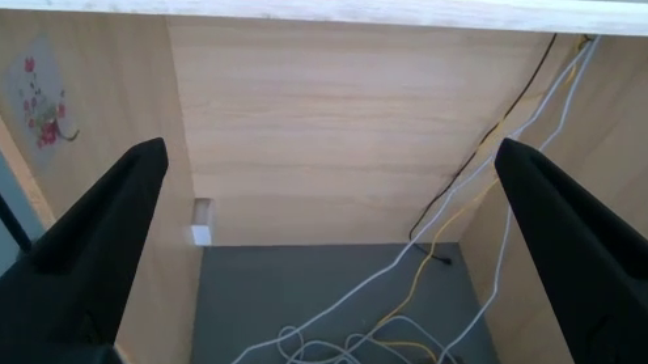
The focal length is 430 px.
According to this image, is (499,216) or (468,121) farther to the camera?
(499,216)

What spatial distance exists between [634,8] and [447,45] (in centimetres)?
55.8

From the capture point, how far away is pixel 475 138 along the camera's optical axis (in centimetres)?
95.6

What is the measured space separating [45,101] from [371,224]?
89.2 centimetres

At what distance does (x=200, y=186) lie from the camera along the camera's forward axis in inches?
37.59

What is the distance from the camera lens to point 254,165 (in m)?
0.932

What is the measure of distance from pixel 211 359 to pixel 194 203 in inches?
13.99

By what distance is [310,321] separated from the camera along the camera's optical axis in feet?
3.461

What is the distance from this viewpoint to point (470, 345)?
107.9 cm

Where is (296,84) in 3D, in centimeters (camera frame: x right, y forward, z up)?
(-5.2, 79.2, 17.8)

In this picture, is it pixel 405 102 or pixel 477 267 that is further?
pixel 477 267

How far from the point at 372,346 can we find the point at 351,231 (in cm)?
28.9

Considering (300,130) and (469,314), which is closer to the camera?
(300,130)

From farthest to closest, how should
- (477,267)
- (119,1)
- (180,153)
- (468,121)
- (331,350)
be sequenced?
(477,267) > (331,350) > (468,121) > (180,153) > (119,1)

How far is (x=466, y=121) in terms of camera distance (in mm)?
913

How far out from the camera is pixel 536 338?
94.8 cm

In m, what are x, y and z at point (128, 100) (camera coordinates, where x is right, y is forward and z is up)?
(-0.239, 0.514, 0.099)

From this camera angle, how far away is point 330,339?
103.7 centimetres

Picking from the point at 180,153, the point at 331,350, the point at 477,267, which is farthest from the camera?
the point at 477,267

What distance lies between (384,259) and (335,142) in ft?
1.360

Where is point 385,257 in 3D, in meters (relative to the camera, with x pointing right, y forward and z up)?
(0.163, 1.175, -0.204)

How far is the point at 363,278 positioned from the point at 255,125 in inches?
20.44

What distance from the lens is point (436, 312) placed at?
1.110m
